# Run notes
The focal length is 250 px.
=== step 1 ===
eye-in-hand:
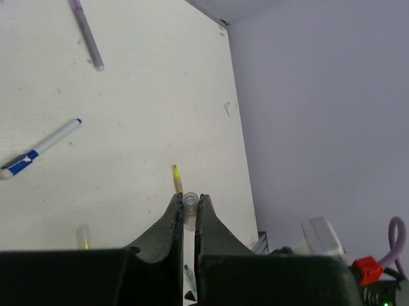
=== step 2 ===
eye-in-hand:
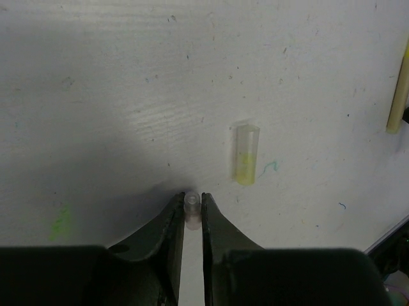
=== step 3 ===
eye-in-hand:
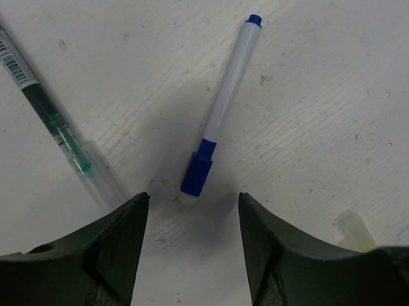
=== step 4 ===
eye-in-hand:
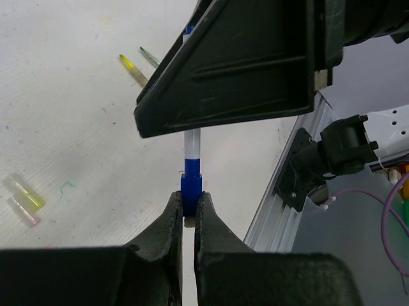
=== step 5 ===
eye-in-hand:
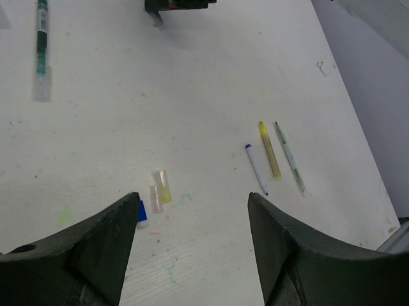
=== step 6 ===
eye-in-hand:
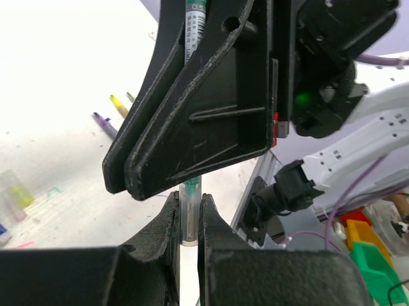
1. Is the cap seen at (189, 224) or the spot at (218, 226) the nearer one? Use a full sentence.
Checking the cap seen at (189, 224) against the spot at (218, 226), the one with less depth is the spot at (218, 226).
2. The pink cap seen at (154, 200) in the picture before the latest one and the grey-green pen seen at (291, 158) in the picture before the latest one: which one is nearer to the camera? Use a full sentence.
Between the pink cap seen at (154, 200) in the picture before the latest one and the grey-green pen seen at (291, 158) in the picture before the latest one, the one closer to the camera is the pink cap.
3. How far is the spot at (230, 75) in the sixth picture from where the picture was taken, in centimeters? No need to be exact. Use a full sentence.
The camera is separated from the spot at (230, 75) in the sixth picture by 12 centimetres.
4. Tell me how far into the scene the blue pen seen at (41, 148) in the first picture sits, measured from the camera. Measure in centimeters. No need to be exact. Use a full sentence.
The z-distance from the camera to the blue pen seen at (41, 148) in the first picture is 28 centimetres.
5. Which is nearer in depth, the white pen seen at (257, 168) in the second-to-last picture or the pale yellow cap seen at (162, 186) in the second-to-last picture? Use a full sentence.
Checking the white pen seen at (257, 168) in the second-to-last picture against the pale yellow cap seen at (162, 186) in the second-to-last picture, the one with less depth is the pale yellow cap.
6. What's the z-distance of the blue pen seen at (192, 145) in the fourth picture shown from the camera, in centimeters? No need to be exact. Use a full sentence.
The distance between the lens and the blue pen seen at (192, 145) in the fourth picture shown is 14 centimetres.
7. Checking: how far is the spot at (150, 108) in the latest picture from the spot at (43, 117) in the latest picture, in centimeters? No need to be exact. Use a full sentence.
From the spot at (150, 108) in the latest picture to the spot at (43, 117) in the latest picture it is 28 centimetres.
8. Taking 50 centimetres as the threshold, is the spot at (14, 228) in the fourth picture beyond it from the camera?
No
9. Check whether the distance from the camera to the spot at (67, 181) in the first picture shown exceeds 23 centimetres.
Yes
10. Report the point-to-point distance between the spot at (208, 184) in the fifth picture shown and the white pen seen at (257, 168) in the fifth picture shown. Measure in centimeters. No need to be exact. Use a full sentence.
A string stretched from the spot at (208, 184) in the fifth picture shown to the white pen seen at (257, 168) in the fifth picture shown would measure 10 centimetres.
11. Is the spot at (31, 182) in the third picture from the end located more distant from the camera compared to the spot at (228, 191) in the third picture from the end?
No
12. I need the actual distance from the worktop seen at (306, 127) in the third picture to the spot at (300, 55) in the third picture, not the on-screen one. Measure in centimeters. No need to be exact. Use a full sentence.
The Euclidean distance from the worktop seen at (306, 127) in the third picture to the spot at (300, 55) in the third picture measures 4 centimetres.
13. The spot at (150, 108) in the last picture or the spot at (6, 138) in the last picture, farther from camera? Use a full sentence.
Ranking the spot at (150, 108) in the last picture and the spot at (6, 138) in the last picture by depth, the farther comes out as the spot at (6, 138) in the last picture.
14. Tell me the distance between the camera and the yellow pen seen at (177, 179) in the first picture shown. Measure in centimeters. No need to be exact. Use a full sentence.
The camera depth at the yellow pen seen at (177, 179) in the first picture shown is 49 centimetres.
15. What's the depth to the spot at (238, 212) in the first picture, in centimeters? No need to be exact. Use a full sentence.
The image puts the spot at (238, 212) in the first picture at a depth of 72 centimetres.
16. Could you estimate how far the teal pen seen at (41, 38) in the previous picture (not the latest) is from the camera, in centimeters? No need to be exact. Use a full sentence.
The teal pen seen at (41, 38) in the previous picture (not the latest) lies at roughly 27 centimetres from the camera.
